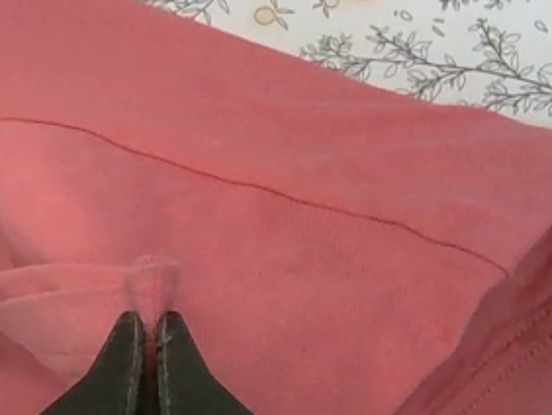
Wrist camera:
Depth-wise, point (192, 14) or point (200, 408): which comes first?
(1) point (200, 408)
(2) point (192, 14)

(1)

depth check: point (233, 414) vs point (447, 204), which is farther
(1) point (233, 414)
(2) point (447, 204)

(2)

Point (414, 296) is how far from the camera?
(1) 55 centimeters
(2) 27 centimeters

(2)

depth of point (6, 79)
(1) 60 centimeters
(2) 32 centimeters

(2)

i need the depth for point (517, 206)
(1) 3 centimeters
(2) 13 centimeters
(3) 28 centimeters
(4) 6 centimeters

(3)

